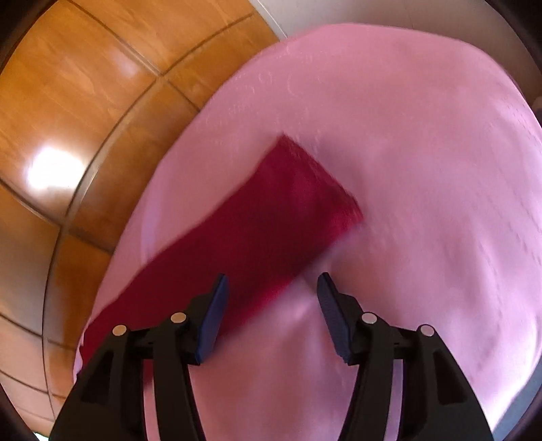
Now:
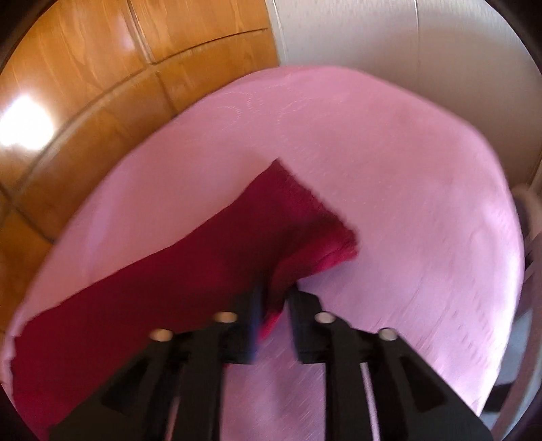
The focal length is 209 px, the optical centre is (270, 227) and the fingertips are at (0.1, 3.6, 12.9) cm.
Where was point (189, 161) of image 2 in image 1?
[219, 144]
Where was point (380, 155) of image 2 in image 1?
[388, 90]
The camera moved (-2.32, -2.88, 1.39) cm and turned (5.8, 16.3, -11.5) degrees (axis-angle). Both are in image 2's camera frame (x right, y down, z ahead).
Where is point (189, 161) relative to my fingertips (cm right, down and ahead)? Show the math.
In image 1: (219, 144)
Lens distortion: too large to triangulate
Depth by eye: about 24.3 cm
Right of the camera: about -10.4 cm
Down from the camera: about -8.4 cm
From the fingertips = (right, down, depth) - fingertips = (-10.4, -8.4, 24.3) - (0.1, 3.6, 12.9) = (-10.5, -12.0, 11.4) cm
Would the fingertips close on that exact spot? no
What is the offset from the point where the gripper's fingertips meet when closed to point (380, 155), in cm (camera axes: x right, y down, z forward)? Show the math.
In image 1: (388, 90)
Lens distortion: too large to triangulate
Depth by eye: about 18.6 cm
Right of the camera: about 11.4 cm
Down from the camera: about -7.5 cm
From the fingertips = (right, down, depth) - fingertips = (11.4, -7.5, 18.6) - (0.1, 3.6, 12.9) = (11.3, -11.1, 5.7) cm
Would the fingertips close on that exact spot? no
